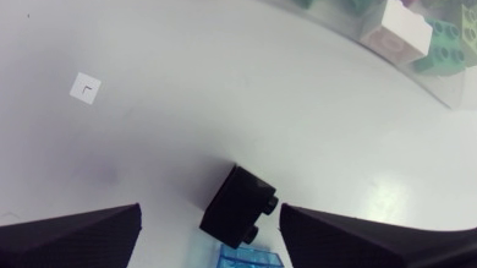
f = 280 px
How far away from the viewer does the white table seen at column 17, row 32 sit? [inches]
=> 6.2 inches.
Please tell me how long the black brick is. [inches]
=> 1.2 inches.
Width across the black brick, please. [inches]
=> 0.8 inches.
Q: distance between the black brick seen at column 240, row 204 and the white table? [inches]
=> 7.6 inches.
